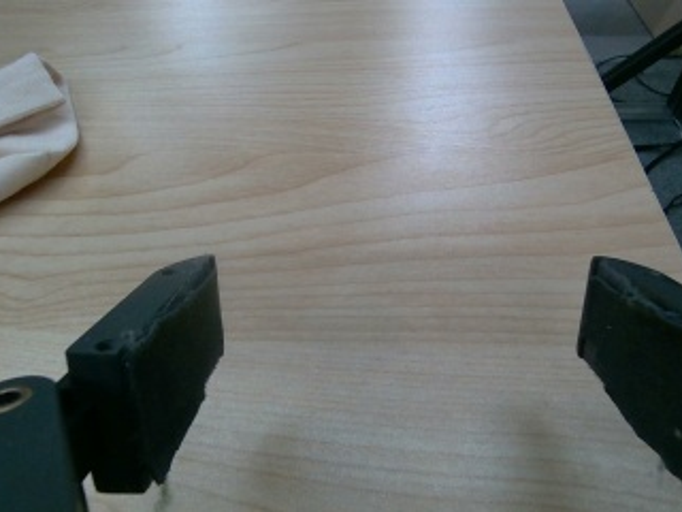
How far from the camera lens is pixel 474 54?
0.232m

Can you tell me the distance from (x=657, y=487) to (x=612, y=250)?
0.234 feet

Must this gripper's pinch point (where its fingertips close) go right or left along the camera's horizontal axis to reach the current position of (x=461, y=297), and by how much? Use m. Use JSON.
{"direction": "right", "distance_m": 0.022}

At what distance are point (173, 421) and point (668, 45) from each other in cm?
157.9

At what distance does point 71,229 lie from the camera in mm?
173

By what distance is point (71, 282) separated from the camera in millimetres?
156

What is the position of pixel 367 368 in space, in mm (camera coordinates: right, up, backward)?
(7, -30, -126)

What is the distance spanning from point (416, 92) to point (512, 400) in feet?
0.488

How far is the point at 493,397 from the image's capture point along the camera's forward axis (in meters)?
0.117

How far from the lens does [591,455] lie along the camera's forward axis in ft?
0.347

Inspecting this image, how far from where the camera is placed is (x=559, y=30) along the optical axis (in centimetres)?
24.2

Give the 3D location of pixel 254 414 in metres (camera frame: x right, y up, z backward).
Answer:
(-0.022, -0.041, -0.121)

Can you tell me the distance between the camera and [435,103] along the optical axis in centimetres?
20.6

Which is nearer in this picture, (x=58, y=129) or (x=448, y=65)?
(x=58, y=129)

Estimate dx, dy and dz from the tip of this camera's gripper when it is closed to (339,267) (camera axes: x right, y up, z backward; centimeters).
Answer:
(-1.5, 0.3, -3.8)

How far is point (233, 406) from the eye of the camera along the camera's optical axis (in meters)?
0.123

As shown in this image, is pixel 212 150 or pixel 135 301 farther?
pixel 212 150

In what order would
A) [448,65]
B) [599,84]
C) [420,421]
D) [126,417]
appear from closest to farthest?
1. [126,417]
2. [420,421]
3. [599,84]
4. [448,65]

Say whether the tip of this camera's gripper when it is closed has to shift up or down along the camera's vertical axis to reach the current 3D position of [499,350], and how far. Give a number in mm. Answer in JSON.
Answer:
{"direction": "down", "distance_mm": 20}

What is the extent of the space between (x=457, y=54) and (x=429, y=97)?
0.142 feet

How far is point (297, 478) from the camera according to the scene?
10.9 centimetres

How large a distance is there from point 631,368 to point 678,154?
143.3 centimetres

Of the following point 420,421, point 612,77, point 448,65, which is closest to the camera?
point 420,421

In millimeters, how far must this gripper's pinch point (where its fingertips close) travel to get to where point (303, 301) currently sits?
41

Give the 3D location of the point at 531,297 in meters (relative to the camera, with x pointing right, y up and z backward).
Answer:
(0.057, -0.012, -0.136)

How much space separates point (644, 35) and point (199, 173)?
1.921 meters

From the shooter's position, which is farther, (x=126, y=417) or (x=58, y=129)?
(x=58, y=129)
